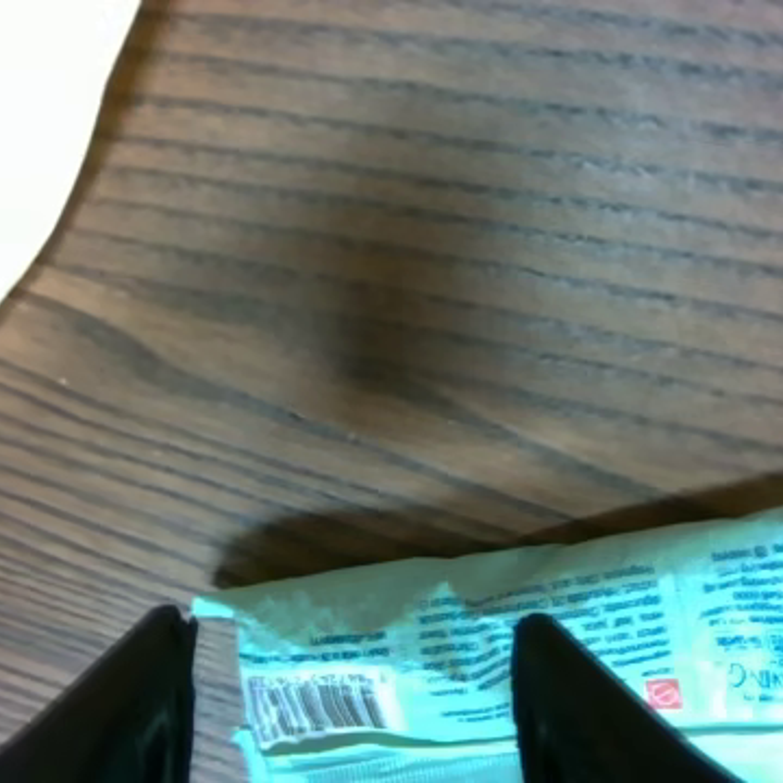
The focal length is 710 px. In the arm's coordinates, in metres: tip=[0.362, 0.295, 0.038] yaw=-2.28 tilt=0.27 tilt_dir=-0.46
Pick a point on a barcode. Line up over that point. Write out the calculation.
Barcode: pixel (303, 705)
Where the gripper would land: (387, 532)
Gap right in the picture ≈ -0.013 m
Gap up in the picture ≈ -0.023 m
Picture right, in the arm's axes = (cos(yaw), sin(yaw)) = (cos(-2.28), sin(-2.28)) = (-0.651, -0.759)
Picture up, in the arm's axes = (-sin(yaw), cos(yaw)) = (0.759, -0.651)
Move = gap right × picture right + gap up × picture up = -0.013 × (-0.651, -0.759) + (-0.023) × (0.759, -0.651) = (-0.009, 0.025) m
New position = tip + move = (0.362, 0.295) + (-0.009, 0.025) = (0.353, 0.320) m
Distance to move = √((-0.009)² + 0.025²) = 0.027 m
Lined up already (within 0.02 m)? 0.027 ≥ 0.02, so no
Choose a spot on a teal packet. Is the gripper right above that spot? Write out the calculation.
Teal packet: pixel (773, 618)
Where the gripper would land: (387, 532)
Gap right in the picture ≈ 0.059 m
Gap up in the picture ≈ -0.002 m
Picture right, in the arm's axes = (cos(yaw), sin(yaw)) = (cos(-2.28), sin(-2.28)) = (-0.651, -0.759)
Picture up, in the arm's axes = (-sin(yaw), cos(yaw)) = (0.759, -0.651)
Move = gap right × picture right + gap up × picture up = 0.059 × (-0.651, -0.759) + (-0.002) × (0.759, -0.651) = (-0.040, -0.043) m
New position = tip + move = (0.362, 0.295) + (-0.040, -0.043) = (0.322, 0.252) m
Distance to move = √((-0.040)² + (-0.043)²) = 0.059 m
Lined up (within 0.02 m)? 0.059 ≥ 0.02, so no
